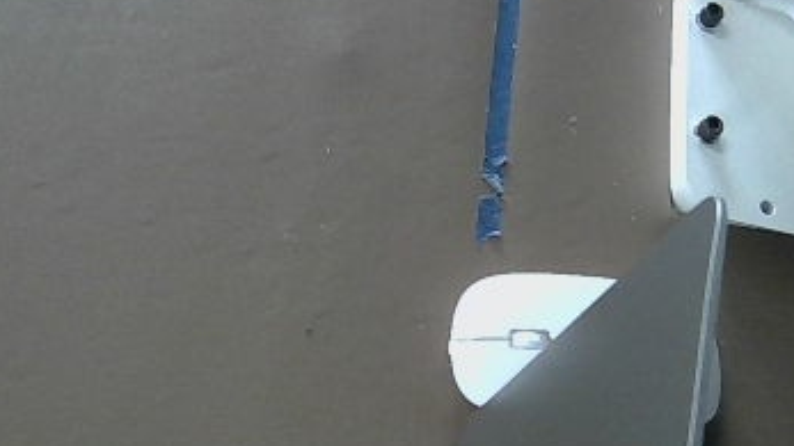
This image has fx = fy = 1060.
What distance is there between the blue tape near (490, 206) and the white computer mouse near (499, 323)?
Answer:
5.9 centimetres.
